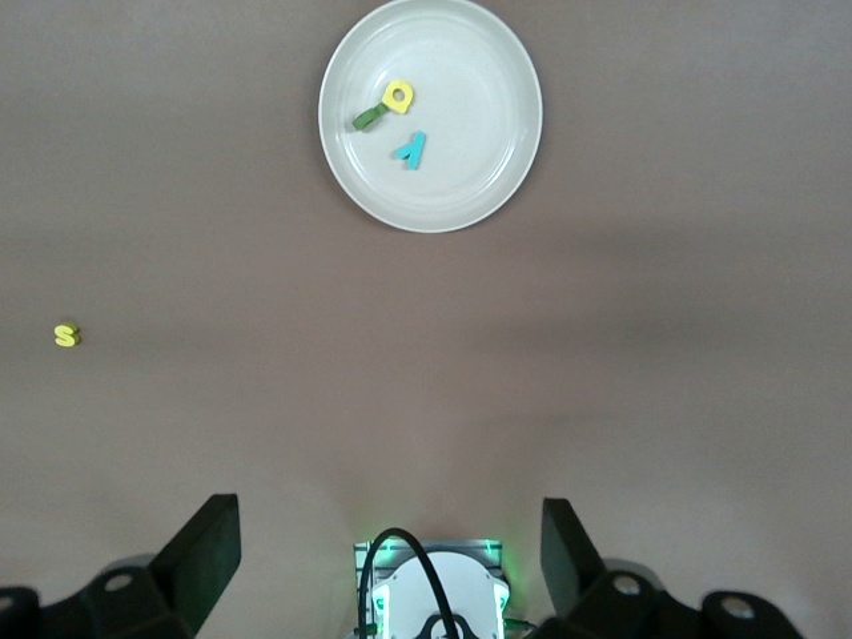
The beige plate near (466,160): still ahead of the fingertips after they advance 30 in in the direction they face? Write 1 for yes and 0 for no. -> 0
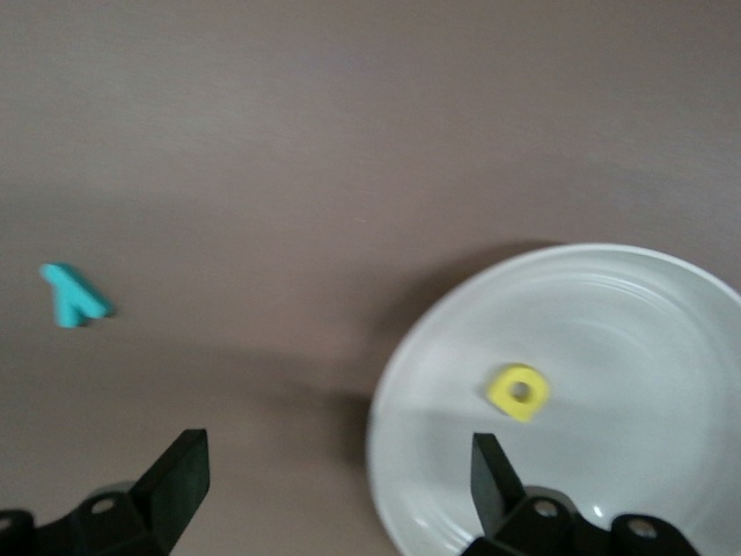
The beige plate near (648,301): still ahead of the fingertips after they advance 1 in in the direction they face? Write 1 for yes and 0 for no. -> 1
